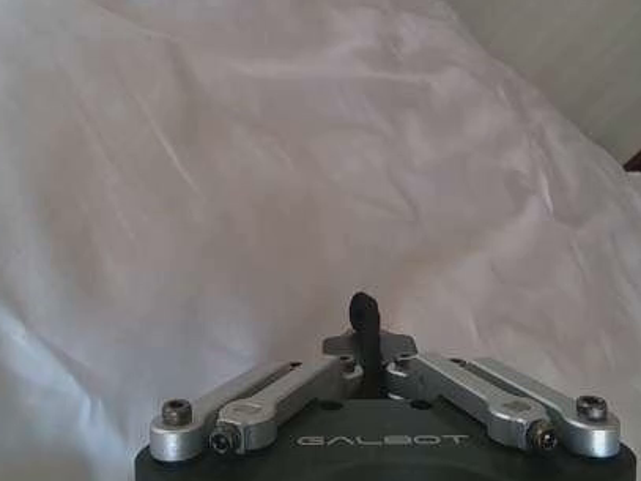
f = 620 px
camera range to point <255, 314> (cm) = 23.2
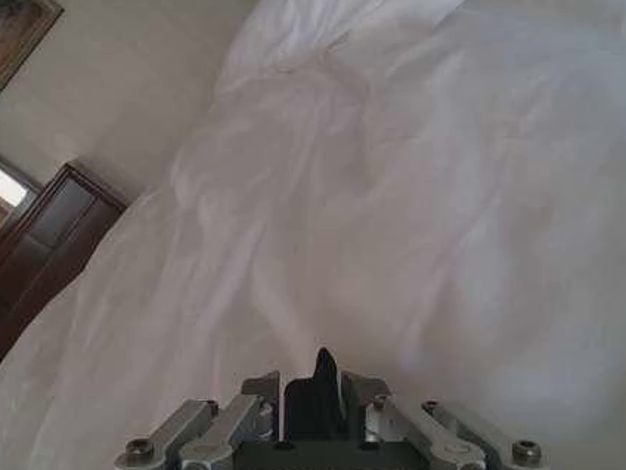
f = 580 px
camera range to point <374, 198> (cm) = 28.0
